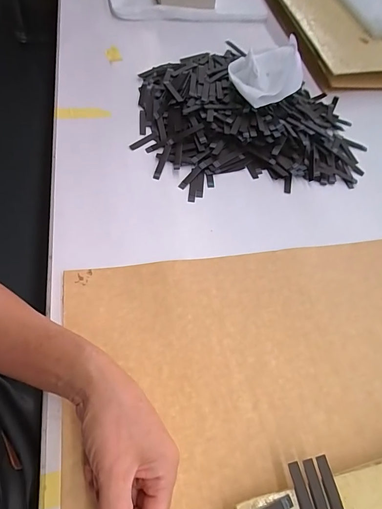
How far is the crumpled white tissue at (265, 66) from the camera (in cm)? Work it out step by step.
Opposite edges: (230, 81), (299, 54)
Physical span ≈ 11.7 cm
Apparent span = √((299 - 230)² + (81 - 54)²) = 74 px
Focal length ≈ 340 px
Depth = focal length × physical span / apparent span = 340 × 11.7 / 74 = 53.8 cm
